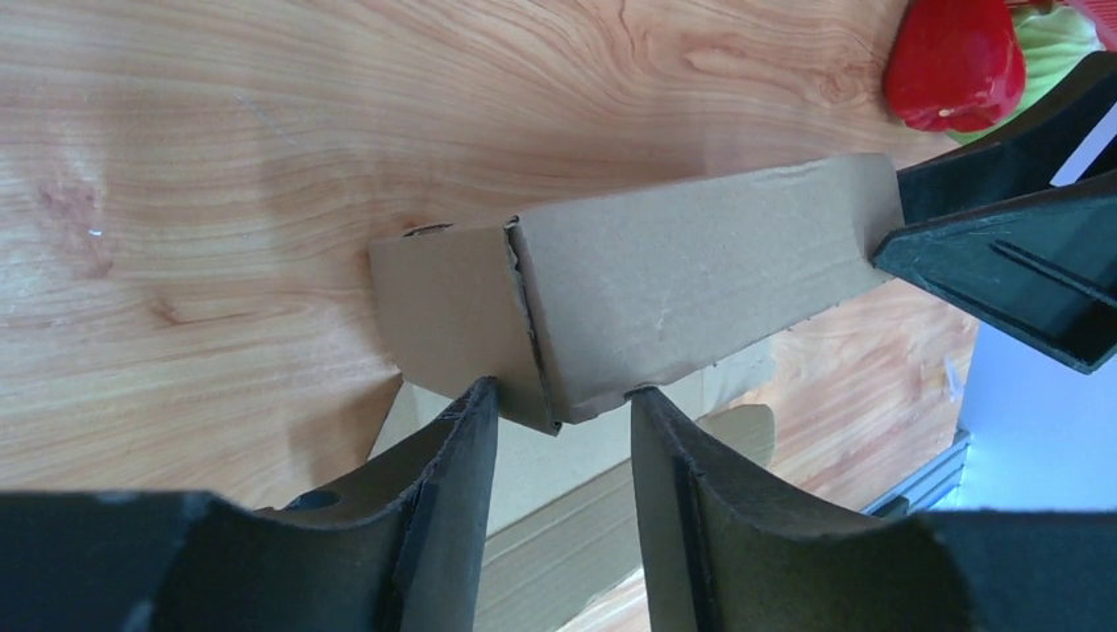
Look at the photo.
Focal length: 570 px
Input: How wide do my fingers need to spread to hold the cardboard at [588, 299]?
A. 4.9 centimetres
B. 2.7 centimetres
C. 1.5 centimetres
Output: A.
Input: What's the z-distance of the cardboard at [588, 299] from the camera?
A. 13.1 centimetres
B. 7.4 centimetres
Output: A.
